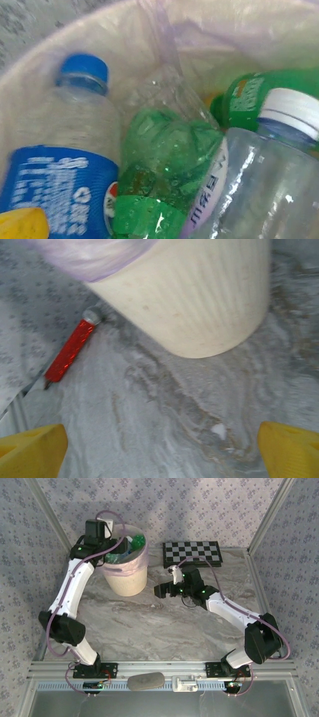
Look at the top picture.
camera-to-plastic bottles at x=164, y=178 distance	17.7 centimetres
camera-to-spot at x=173, y=1 distance	20.4 centimetres
camera-to-spot at x=240, y=33 distance	22.0 centimetres
camera-to-spot at x=289, y=27 distance	19.6 centimetres
